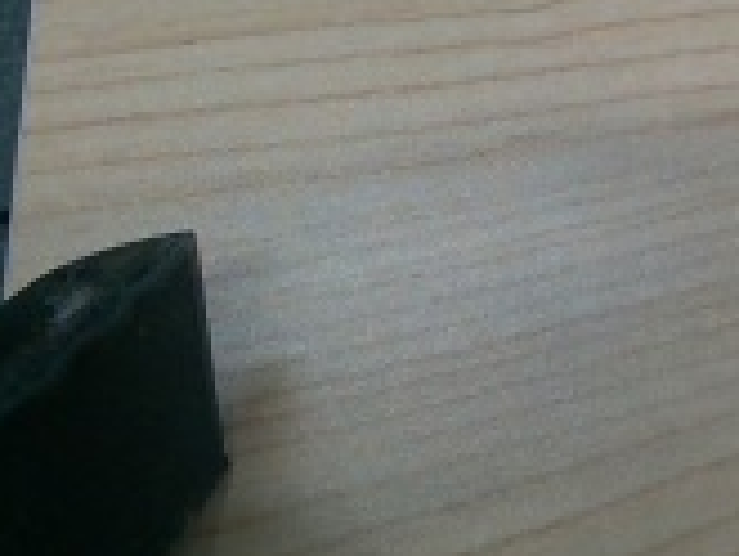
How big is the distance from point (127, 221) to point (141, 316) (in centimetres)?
4.1

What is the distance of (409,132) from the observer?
0.382 feet

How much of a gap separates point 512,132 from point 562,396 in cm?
3.3

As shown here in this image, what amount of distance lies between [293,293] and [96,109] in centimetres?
3.6

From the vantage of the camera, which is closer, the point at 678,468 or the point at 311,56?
the point at 678,468

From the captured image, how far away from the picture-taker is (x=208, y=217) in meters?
0.117

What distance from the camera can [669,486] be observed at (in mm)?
95

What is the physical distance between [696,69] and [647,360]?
0.124 feet

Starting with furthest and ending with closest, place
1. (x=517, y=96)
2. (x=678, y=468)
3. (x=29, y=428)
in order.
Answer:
(x=517, y=96), (x=678, y=468), (x=29, y=428)

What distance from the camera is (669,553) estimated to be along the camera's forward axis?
92 mm

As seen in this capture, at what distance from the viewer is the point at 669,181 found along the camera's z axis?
0.107 meters

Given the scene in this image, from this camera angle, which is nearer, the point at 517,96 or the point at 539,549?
the point at 539,549

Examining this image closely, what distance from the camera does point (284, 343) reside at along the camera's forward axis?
0.109 m

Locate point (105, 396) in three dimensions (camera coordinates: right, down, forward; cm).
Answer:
(-1.8, 0.8, 7.5)

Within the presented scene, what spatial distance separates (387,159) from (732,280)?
0.138 ft

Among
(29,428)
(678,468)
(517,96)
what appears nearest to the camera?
(29,428)

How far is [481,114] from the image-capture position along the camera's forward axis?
116 mm

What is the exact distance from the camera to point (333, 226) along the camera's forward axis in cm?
11.4

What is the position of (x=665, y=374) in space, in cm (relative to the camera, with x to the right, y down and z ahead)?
(3.1, 1.0, 9.9)

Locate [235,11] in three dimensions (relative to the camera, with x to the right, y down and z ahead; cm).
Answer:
(-1.6, -3.4, 12.8)

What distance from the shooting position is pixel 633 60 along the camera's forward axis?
0.376 ft

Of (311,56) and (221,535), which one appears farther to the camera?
(311,56)
